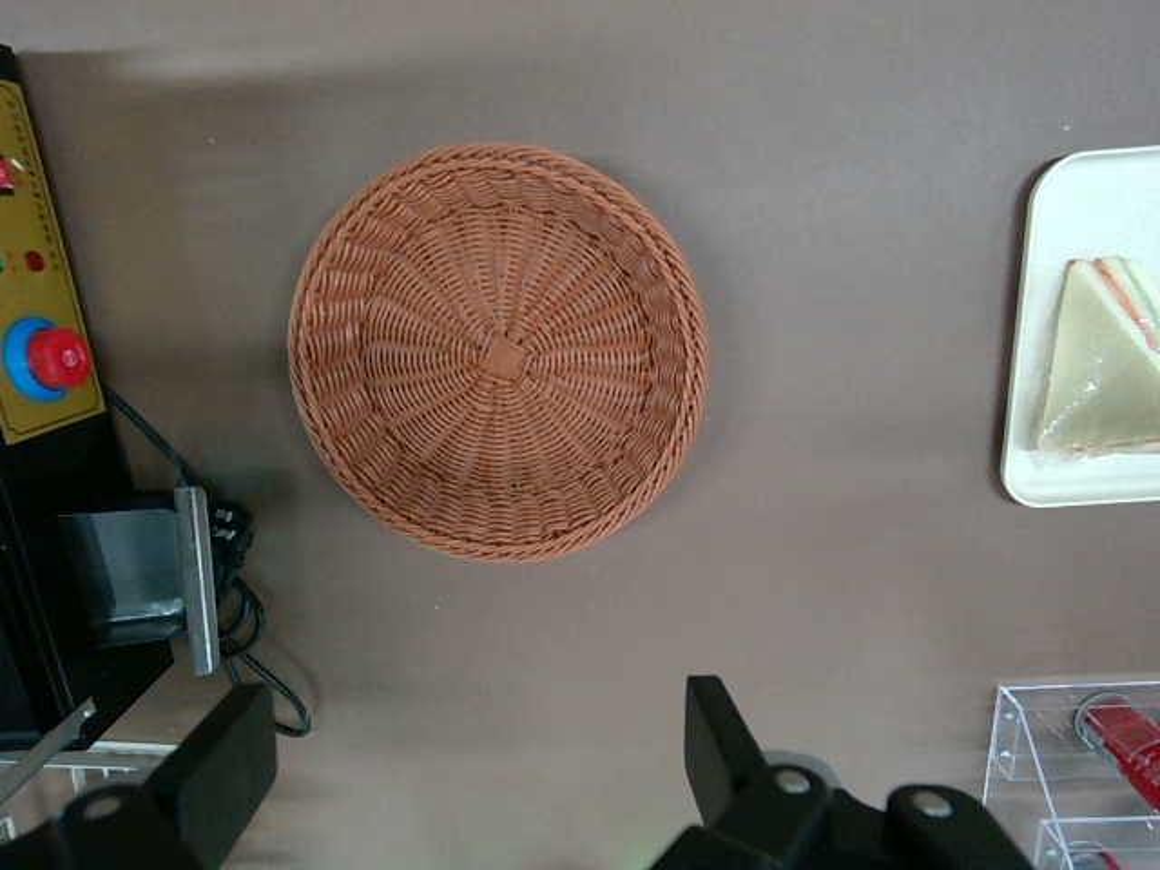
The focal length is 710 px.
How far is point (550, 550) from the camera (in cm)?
52.8
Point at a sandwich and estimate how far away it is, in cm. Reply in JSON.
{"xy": [1093, 357], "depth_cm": 51.2}
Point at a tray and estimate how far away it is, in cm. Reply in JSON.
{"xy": [1088, 479], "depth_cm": 56.4}
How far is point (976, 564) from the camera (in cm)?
58.7
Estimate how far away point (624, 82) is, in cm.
48.7
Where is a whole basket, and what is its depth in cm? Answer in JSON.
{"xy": [499, 352], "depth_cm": 52.6}
